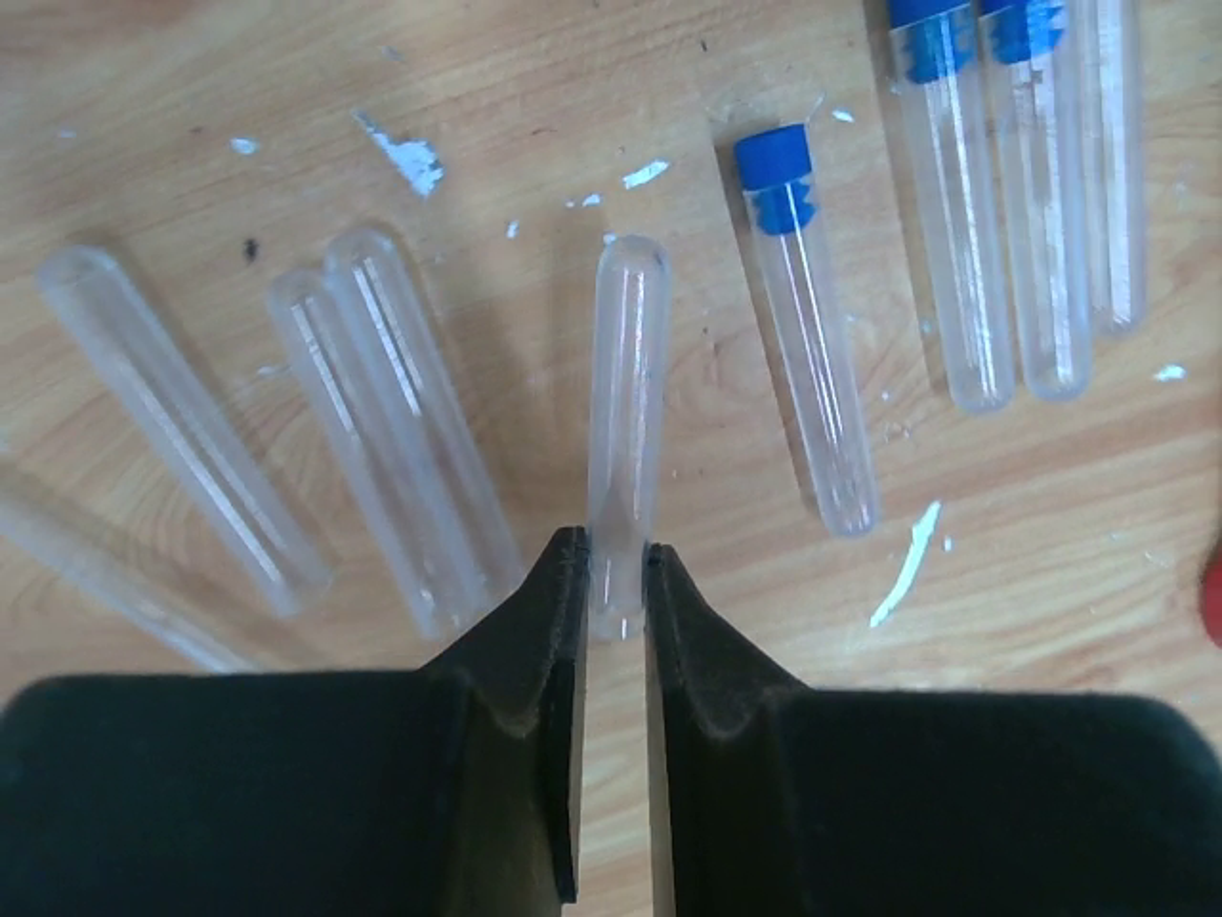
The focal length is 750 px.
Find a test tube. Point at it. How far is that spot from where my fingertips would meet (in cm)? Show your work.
Where the fingertips would meet: pixel (618, 558), depth ≈ 14.9 cm
Test tube: pixel (774, 157), depth ≈ 13.0 cm
Ahead = object depth − fingertip depth = 13.0 − 14.9 = -1.9 cm
Right of the fingertips ≈ 2.7 cm
Down from the fingertips ≈ -7.2 cm
Straight-line distance = √(ahead² + right² + down²) = √((-1.9)² + 2.7² + (-7.2)²) = 7.9 cm
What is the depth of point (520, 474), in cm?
15.6
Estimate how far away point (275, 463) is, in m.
0.15
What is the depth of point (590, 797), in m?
0.19
